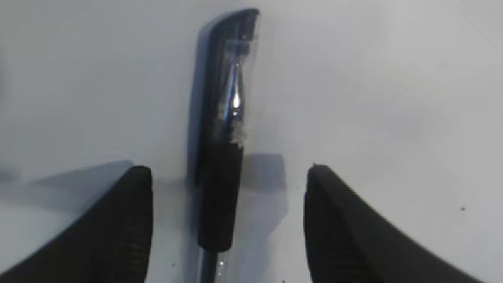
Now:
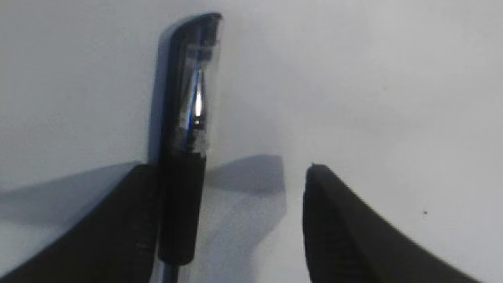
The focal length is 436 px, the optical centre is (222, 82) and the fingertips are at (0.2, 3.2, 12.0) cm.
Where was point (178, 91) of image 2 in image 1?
[216, 84]
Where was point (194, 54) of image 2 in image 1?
[232, 49]
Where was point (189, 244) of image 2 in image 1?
[227, 232]
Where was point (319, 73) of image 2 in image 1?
[347, 72]
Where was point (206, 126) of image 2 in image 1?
[243, 118]
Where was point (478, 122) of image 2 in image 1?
out of view
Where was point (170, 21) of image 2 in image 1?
[209, 18]
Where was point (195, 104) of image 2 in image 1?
[233, 96]
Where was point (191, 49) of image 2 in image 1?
[229, 44]
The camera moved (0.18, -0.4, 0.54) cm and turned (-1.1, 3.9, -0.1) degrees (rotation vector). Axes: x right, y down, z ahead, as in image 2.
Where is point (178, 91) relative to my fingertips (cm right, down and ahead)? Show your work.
Same point in image 1: (216, 84)
Lens distortion: small
With the camera's turn undone = (216, 84) rotated by (1.1, -3.9, 0.1) degrees = (186, 76)
Shift in y = 76 - 91 = -15 px
Pixels from centre = 76 - 82 = -6 px
Depth = (focal length * move down - pixels from centre * move ahead) / shift = (436 * (-0.4) - (-6) * 0.54) / (-15) = (-174.4 - (-3.24)) / (-15) = -171.16 / (-15) = 11.4 cm
Right of the camera = (x - centre x) * depth / focal length = (178 - 222) * 11.4 / 436 = -1.2 cm
Down from the camera = (y - centre y) * depth / focal length = (91 - 82) * 11.4 / 436 = 0.2 cm
Offset = (right, down, depth) - fingertips = (-1.2, 0.2, 11.4) - (0.2, 3.2, 12.0) = (-1.4, -3.0, -0.6) cm
Between the fingers? no
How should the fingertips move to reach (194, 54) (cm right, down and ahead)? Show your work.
Same point in image 1: (232, 49)
Lens distortion: small
With the camera's turn undone = (232, 49) rotated by (1.1, -3.9, 0.1) degrees = (202, 41)
Shift in y = 41 - 54 = -13 px
Pixels from centre = 41 - 82 = -41 px
Depth = (focal length * move down - pixels from centre * move ahead) / shift = (436 * (-0.4) - (-41) * 0.54) / (-13) = (-174.4 - (-22.14)) / (-13) = -152.26 / (-13) = 11.7 cm
Right of the camera = (x - centre x) * depth / focal length = (194 - 222) * 11.7 / 436 = -0.8 cm
Down from the camera = (y - centre y) * depth / focal length = (54 - 82) * 11.7 / 436 = -0.8 cm
Offset = (right, down, depth) - fingertips = (-0.8, -0.8, 11.7) - (0.2, 3.2, 12.0) = (-1.0, -4.0, -0.3) cm
Between the fingers? no
